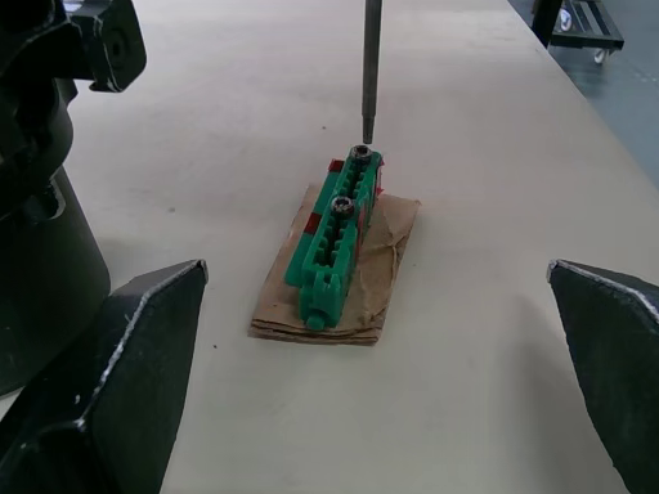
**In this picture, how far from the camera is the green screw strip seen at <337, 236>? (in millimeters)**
roughly 111 mm

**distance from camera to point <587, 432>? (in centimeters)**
roughly 8.9 cm

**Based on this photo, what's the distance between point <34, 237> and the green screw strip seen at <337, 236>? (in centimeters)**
roughly 5.7 cm

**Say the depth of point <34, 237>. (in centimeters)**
roughly 8.4 cm

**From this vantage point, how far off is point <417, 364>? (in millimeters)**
roughly 99 mm

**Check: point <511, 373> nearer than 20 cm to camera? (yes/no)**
yes

